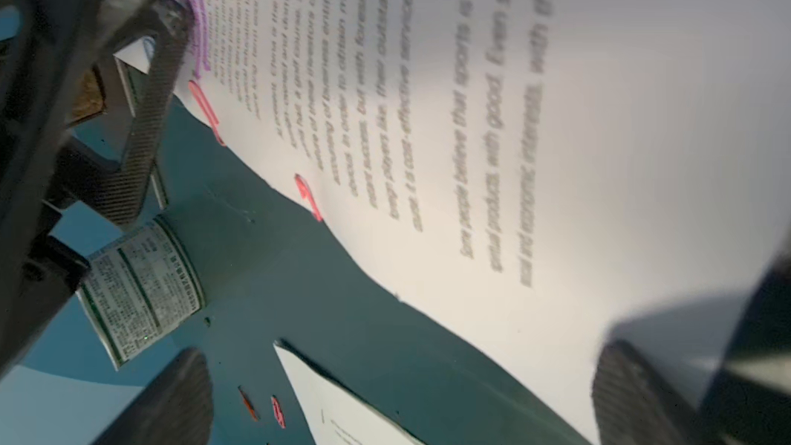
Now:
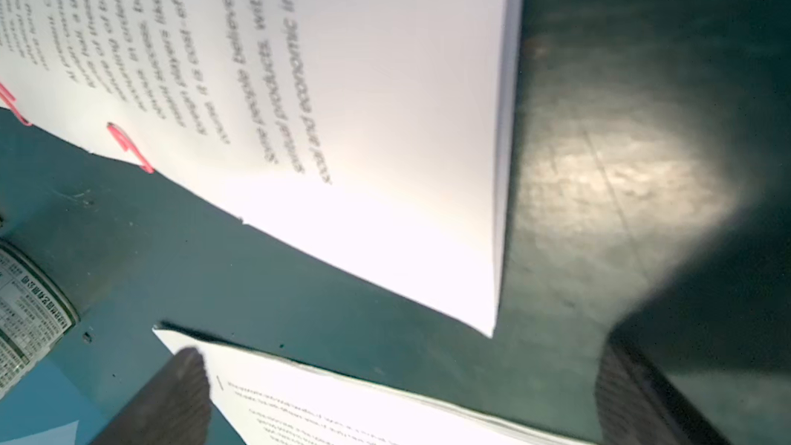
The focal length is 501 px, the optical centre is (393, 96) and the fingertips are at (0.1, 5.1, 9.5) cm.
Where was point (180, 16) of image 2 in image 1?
[403, 130]
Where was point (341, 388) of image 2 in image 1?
out of view
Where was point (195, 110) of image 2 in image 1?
[395, 199]
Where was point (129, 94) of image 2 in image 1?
[329, 167]
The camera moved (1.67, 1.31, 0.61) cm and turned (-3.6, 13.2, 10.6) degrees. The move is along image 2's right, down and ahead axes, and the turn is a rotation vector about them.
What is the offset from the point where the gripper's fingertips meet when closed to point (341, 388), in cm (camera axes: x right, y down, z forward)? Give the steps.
Same point in image 1: out of view, so can't triangulate
Estimated depth: about 16.4 cm
Right of the camera: about -1.7 cm
Down from the camera: about 9.0 cm
From the fingertips = (right, down, depth) - fingertips = (-1.7, 9.0, 16.4) - (0.1, 5.1, 9.5) = (-1.8, 3.9, 6.9) cm
Would closing now pinch that exact spot? no
